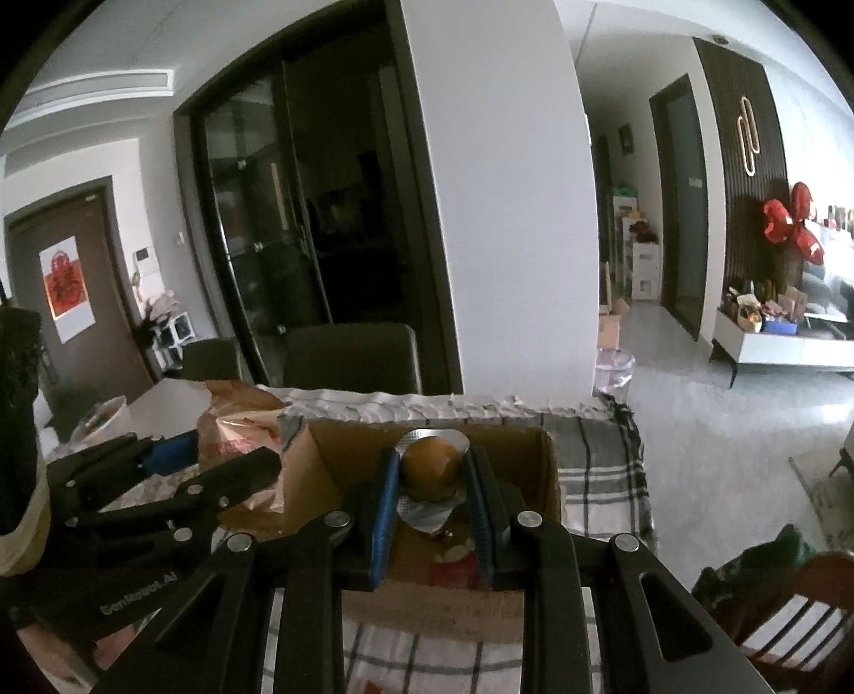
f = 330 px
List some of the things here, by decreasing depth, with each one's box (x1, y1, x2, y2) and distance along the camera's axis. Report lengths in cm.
white storage drawer: [631, 243, 661, 301], 261.7 cm
cardboard box: [597, 298, 629, 349], 155.3 cm
trash can: [594, 348, 635, 403], 144.5 cm
dark chair: [176, 338, 242, 381], 86.5 cm
dark chair: [283, 323, 422, 395], 70.1 cm
cardboard box: [280, 420, 561, 643], 33.2 cm

